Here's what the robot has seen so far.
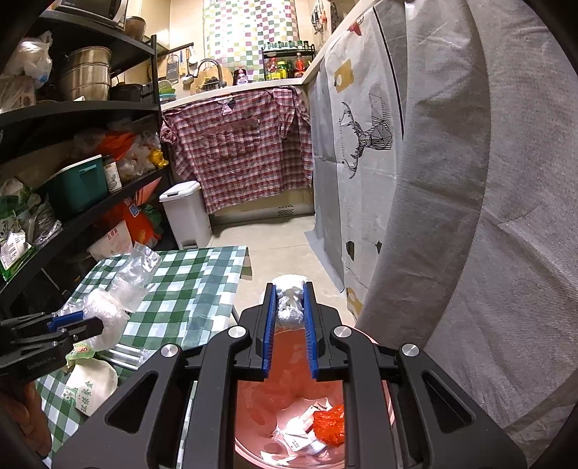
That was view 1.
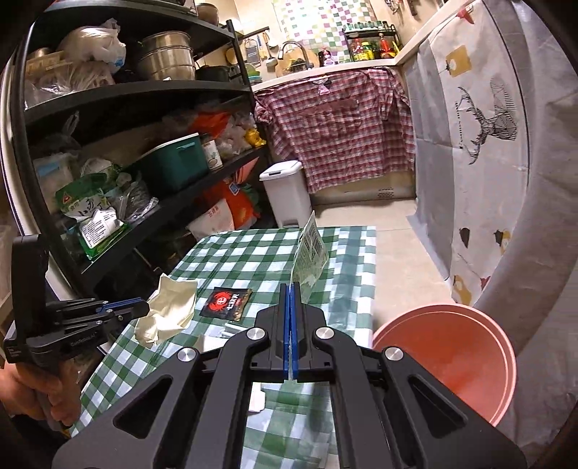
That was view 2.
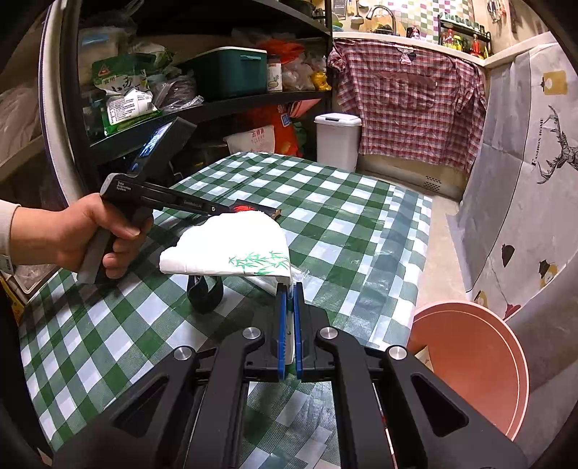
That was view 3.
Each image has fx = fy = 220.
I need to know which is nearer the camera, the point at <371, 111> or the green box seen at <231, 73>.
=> the green box seen at <231, 73>
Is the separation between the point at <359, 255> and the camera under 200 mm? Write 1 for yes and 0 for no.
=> 0
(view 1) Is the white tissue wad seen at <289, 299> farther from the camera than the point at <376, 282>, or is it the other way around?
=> the point at <376, 282>
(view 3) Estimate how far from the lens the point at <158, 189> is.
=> 192 mm
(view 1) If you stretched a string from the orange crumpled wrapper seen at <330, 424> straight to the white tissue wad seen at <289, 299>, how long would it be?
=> 394 mm
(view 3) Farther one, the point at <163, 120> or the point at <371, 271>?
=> the point at <163, 120>
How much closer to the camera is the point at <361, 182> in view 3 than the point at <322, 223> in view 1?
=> 597 mm
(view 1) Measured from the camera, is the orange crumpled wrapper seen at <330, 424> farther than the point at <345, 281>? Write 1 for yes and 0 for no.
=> 0
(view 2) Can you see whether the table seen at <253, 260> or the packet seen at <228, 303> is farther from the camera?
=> the table
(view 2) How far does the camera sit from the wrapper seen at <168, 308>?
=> 211 mm
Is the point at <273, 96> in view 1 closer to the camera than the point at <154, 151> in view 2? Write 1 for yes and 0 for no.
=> 0
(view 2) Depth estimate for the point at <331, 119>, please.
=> 1036 mm
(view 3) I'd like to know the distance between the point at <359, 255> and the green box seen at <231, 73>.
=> 582 mm
